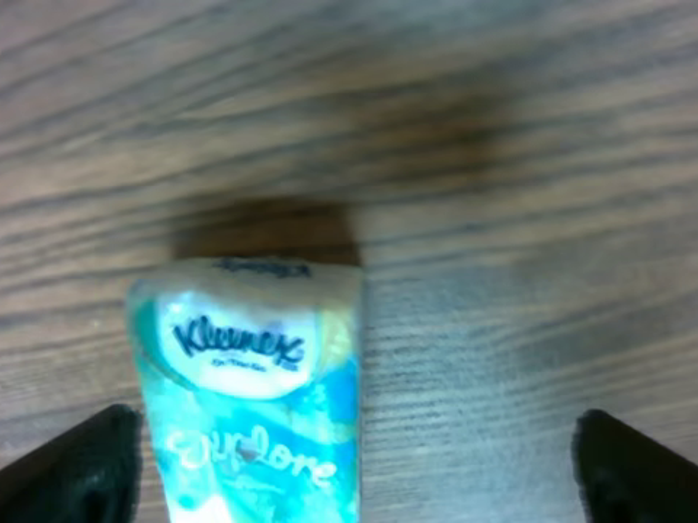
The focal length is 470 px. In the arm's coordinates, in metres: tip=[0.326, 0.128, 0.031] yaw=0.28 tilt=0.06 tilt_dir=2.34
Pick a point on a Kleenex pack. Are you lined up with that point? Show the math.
Kleenex pack: pixel (249, 407)
Going straight down, the gripper lands at: (373, 333)
Error right in the image ≈ -0.027 m
Error up in the image ≈ -0.005 m
Image right, in the arm's axes = (cos(yaw), sin(yaw)) = (cos(0.28), sin(0.28)) = (0.961, 0.276)
Image up, in the arm's axes = (-sin(yaw), cos(yaw)) = (-0.276, 0.961)
Move = error right × image right + error up × image up = -0.027 × (0.961, 0.276) + (-0.005) × (-0.276, 0.961) = (-0.025, -0.012) m
New position = tip + move = (0.326, 0.128) + (-0.025, -0.012) = (0.301, 0.116) m
Length of the move = √((-0.025)² + (-0.012)²) = 0.028 m
Lined up (within 0.02 m)? 0.028 ≥ 0.02, so no
